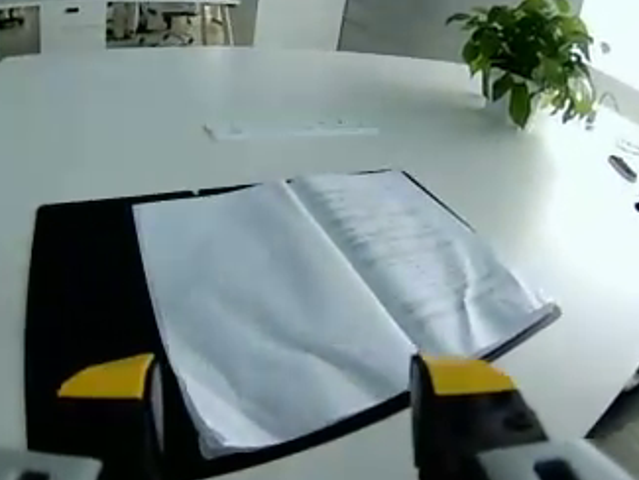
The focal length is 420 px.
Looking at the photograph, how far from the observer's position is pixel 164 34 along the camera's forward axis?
3.71 metres

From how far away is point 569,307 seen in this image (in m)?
0.41

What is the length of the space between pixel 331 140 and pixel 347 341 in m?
0.41

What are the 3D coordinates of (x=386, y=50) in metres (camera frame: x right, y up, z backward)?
(0.622, 1.665, -3.382)

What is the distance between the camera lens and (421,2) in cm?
291.6

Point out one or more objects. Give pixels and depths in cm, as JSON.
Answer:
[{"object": "potted plant", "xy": [527, 54], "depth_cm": 77.0}, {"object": "folder", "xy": [301, 280], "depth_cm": 37.4}]

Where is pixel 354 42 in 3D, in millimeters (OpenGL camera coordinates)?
(366, 1877, -3645)

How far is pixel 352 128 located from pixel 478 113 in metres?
0.45

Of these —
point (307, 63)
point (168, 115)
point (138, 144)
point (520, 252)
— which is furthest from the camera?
point (307, 63)

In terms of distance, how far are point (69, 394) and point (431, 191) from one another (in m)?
0.54

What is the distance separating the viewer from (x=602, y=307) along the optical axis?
416 mm

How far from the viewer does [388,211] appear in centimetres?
48.9

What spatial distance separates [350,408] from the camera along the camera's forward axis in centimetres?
28.0

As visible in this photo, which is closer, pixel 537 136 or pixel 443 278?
pixel 443 278

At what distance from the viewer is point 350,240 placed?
427mm

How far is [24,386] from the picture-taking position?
23.0 centimetres

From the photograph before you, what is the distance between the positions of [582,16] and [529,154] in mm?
1936

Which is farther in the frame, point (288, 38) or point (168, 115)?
point (288, 38)
